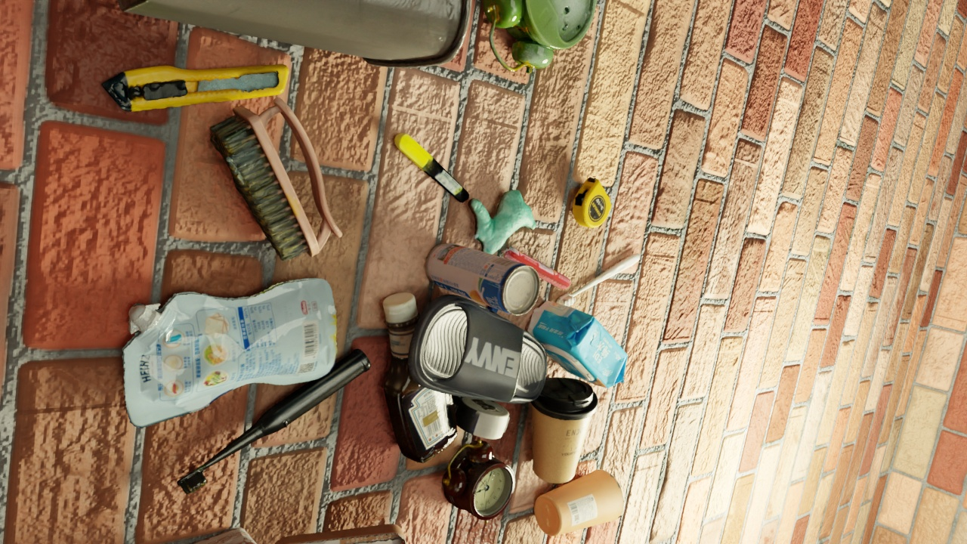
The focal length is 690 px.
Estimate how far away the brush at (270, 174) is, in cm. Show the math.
Opposite edges: (239, 106), (318, 253)
Physical span across the view: about 14.8 cm
Apparent span = sqrt((318 - 239)^2 + (253 - 106)^2) = 167 px
Depth = focal length * physical span / apparent span = 690 * 14.8 / 167 = 61.1 cm
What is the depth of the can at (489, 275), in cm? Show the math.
Opposite edges: (425, 262), (538, 295)
Physical span across the view: about 12.7 cm
Apparent span = sqrt((538 - 425)^2 + (295 - 262)^2) = 118 px
Depth = focal length * physical span / apparent span = 690 * 12.7 / 118 = 74.3 cm
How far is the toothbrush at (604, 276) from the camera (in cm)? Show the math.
Opposite edges: (560, 304), (641, 256)
Physical span across the view: about 13.4 cm
Apparent span = sqrt((641 - 560)^2 + (304 - 256)^2) = 94 px
Depth = focal length * physical span / apparent span = 690 * 13.4 / 94 = 98.4 cm
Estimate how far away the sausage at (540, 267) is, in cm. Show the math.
Opposite edges: (503, 250), (569, 286)
Physical span across the view: about 9.7 cm
Apparent span = sqrt((569 - 503)^2 + (286 - 250)^2) = 75 px
Depth = focal length * physical span / apparent span = 690 * 9.7 / 75 = 89.2 cm
